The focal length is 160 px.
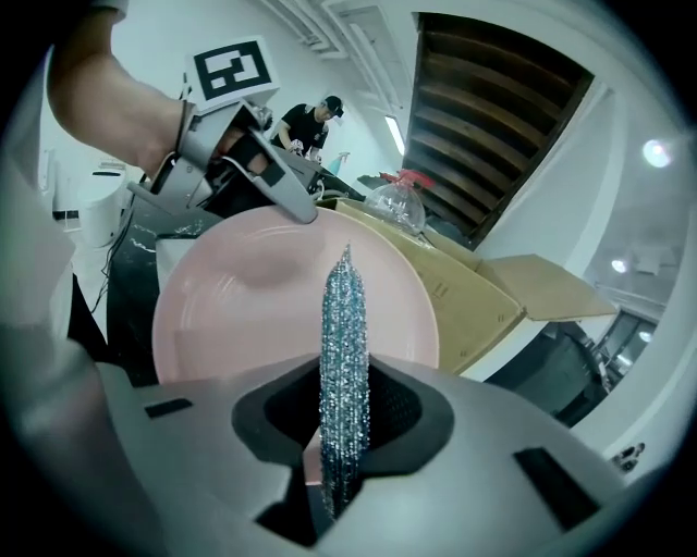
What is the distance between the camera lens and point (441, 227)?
1.161m

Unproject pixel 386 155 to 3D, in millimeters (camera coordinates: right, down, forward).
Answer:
(849, -2738, 3230)

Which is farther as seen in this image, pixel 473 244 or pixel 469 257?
pixel 473 244

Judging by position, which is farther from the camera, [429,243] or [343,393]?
[429,243]

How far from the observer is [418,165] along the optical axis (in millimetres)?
1768

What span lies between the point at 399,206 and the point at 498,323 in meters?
0.447

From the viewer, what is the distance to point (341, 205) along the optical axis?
0.457 m

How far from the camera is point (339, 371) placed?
68 mm

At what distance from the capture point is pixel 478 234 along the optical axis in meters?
1.781

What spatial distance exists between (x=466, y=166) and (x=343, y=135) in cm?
207.3

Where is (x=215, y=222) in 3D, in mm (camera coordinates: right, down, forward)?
(-393, -154, 395)

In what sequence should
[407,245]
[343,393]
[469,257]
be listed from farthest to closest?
[469,257], [407,245], [343,393]

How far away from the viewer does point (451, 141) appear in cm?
129.5

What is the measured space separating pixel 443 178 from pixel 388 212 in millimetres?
1768

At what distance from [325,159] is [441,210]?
203.9cm

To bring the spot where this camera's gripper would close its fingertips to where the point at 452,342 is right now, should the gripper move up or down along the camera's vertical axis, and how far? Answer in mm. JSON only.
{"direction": "down", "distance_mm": 107}

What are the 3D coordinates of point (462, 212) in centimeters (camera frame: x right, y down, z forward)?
(143.0, -78.6, 176.8)

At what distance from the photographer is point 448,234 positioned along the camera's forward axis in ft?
3.710

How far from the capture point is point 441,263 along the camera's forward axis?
1.055 feet

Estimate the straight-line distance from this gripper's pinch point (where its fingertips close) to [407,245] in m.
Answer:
0.313

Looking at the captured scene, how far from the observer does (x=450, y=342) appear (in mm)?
340

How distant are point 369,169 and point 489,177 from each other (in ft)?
8.671

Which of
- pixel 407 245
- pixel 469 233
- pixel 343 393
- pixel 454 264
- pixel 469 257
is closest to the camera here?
pixel 343 393

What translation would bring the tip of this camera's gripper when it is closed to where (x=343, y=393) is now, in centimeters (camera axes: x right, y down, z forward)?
(0.5, 0.0, -4.3)

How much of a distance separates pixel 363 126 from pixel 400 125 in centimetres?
68.0

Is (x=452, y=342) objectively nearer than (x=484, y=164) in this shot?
Yes

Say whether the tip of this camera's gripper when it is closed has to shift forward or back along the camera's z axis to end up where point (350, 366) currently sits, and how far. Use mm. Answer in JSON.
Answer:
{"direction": "back", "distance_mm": 37}
